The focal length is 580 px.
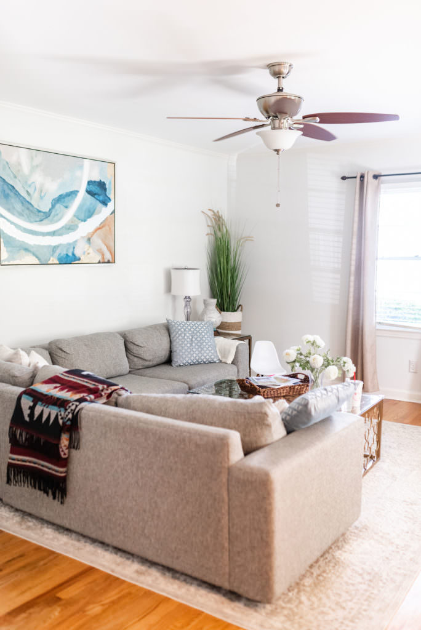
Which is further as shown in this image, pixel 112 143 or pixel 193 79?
pixel 112 143

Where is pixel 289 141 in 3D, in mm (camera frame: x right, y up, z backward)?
(458, 1007, -3348)

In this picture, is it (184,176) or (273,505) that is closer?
(273,505)

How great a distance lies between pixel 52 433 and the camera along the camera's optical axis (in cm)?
274

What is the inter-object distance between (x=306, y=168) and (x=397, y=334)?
6.45 ft

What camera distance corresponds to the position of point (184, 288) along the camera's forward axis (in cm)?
558

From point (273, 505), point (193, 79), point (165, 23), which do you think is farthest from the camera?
point (193, 79)

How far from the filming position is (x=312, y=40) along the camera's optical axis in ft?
9.73

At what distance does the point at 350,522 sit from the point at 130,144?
12.5 ft

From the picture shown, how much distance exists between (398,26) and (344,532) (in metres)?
2.50

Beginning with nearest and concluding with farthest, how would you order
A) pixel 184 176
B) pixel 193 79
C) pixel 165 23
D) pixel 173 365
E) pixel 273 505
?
pixel 273 505, pixel 165 23, pixel 193 79, pixel 173 365, pixel 184 176

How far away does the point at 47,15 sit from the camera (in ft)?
8.72

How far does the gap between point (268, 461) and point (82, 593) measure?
0.97 m

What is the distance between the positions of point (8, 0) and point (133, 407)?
1.88 m

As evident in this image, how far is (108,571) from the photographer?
2.55 meters

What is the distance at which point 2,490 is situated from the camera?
312cm

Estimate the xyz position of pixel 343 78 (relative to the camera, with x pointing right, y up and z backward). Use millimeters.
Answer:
(837, 1486, -3631)

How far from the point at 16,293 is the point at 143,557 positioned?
247 cm

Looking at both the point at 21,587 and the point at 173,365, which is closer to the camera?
the point at 21,587

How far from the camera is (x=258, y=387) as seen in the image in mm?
3695

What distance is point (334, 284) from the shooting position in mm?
6031

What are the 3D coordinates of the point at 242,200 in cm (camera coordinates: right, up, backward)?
(36, 130, -659)

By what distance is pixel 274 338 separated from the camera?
21.4 feet
